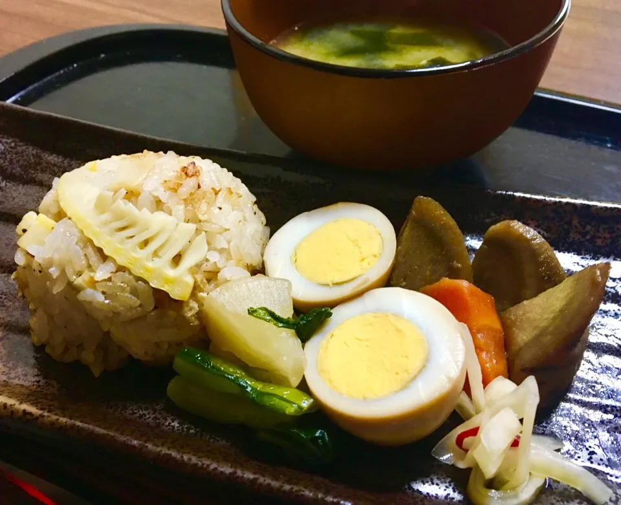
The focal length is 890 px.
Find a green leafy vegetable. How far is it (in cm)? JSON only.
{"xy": [240, 383], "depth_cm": 24.2}
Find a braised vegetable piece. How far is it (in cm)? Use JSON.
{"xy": [554, 330], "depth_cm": 23.9}
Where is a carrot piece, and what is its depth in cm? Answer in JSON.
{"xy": [476, 322], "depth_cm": 25.1}
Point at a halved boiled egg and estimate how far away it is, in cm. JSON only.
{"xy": [388, 365], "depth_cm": 24.0}
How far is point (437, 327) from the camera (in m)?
0.246
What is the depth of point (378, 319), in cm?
25.1
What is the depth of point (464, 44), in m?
0.313
